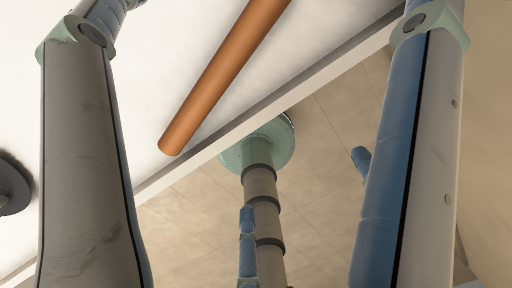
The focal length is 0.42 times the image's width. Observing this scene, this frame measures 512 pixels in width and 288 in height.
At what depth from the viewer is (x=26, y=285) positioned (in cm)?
141.3

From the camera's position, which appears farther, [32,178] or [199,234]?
[199,234]

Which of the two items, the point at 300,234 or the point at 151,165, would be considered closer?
the point at 151,165

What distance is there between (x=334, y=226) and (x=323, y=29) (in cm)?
212.2

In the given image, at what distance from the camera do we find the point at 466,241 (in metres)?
2.070

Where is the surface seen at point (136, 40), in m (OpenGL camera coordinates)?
(-0.144, 0.125, -0.272)

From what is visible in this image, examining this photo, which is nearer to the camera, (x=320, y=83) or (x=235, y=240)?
(x=320, y=83)

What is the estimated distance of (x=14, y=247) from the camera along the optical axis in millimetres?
480

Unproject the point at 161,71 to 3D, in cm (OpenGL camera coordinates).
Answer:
(-12.4, 9.5, -29.4)

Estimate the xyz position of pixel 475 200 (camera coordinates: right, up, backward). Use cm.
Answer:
(135.0, -34.8, -138.4)

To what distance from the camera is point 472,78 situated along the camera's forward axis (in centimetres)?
81.3

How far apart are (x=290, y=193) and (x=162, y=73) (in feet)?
5.334

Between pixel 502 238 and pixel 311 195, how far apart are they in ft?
3.737

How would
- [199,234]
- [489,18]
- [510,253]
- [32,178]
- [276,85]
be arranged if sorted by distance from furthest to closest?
[199,234] → [510,253] → [489,18] → [32,178] → [276,85]

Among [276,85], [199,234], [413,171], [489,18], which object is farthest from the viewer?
[199,234]

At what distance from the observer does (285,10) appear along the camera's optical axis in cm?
26.4

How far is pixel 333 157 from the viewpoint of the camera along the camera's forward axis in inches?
63.45

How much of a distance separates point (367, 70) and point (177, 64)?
1257mm

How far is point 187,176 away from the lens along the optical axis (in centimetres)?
162.3

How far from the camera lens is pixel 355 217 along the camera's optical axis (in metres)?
2.029

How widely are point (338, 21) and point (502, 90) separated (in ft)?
2.702

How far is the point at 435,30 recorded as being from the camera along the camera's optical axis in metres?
0.054

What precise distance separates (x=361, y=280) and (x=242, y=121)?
284 mm
